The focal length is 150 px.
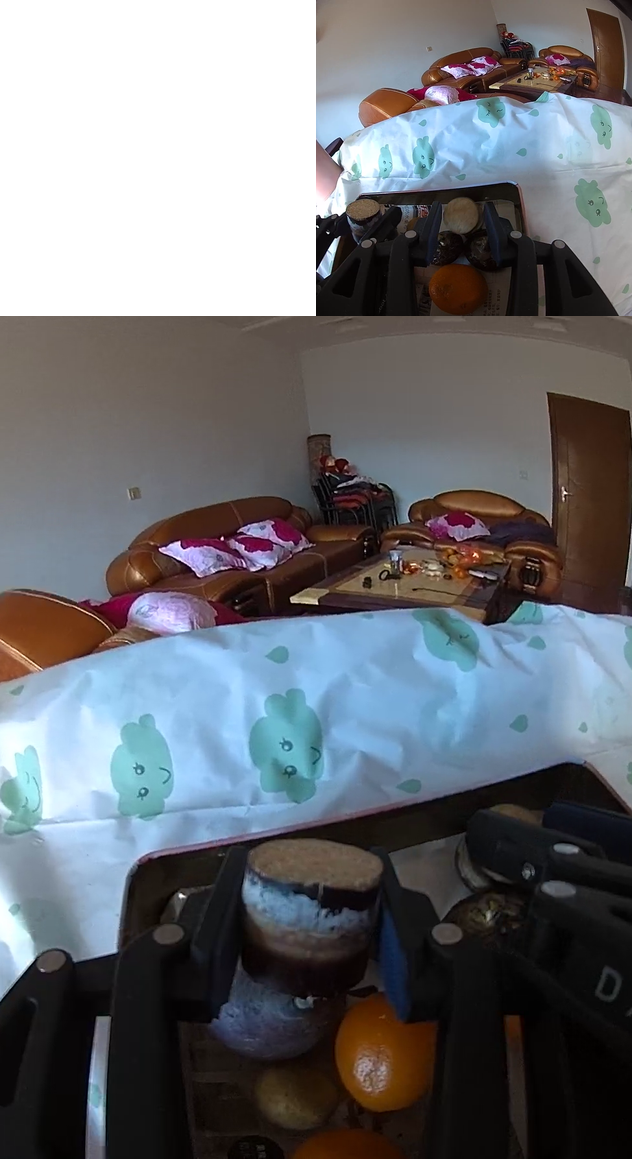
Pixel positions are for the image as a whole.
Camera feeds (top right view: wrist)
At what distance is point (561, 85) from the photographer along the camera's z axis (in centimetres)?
124.2

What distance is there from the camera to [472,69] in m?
2.17

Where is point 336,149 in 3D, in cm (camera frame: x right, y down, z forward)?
(-157.4, -13.2, 118.0)

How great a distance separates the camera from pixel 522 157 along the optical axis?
7.67 inches

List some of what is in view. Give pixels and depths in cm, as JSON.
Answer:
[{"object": "dark tray", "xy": [435, 191], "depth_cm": 13.8}, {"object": "white tablecloth", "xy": [508, 151], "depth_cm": 19.8}]

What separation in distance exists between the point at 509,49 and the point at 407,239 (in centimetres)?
419.7

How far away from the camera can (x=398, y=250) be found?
0.06 metres

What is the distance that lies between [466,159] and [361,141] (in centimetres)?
25.3

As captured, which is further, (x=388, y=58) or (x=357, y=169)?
(x=388, y=58)

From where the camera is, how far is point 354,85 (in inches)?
57.28

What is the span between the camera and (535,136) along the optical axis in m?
0.18

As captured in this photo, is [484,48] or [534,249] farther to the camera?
[484,48]

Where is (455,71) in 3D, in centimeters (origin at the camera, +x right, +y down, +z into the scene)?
(-26.3, -134.6, 202.0)

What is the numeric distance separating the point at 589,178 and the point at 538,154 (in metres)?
0.08

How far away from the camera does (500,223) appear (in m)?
0.09

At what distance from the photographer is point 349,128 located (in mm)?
1617

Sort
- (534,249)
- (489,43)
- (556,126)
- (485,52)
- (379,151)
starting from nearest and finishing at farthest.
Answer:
(534,249) < (556,126) < (379,151) < (485,52) < (489,43)

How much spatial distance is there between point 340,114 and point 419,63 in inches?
61.46
